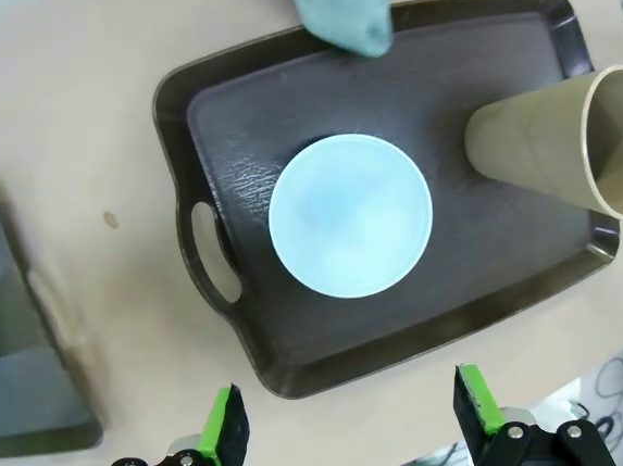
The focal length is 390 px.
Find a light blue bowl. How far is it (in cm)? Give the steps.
Position in the image: (351, 233)
Edge pixels: (350, 134), (350, 298)
Size in the image = 298 - 134 = 164 px
Physical size ~ 11.7 cm
Depth = focal length * physical size / size in the image = 390 * 11.7 / 164 = 27.8 cm
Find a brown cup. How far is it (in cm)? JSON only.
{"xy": [559, 150], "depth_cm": 19.3}
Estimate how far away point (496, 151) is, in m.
0.28
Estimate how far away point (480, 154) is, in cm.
30.8
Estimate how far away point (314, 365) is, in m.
0.34
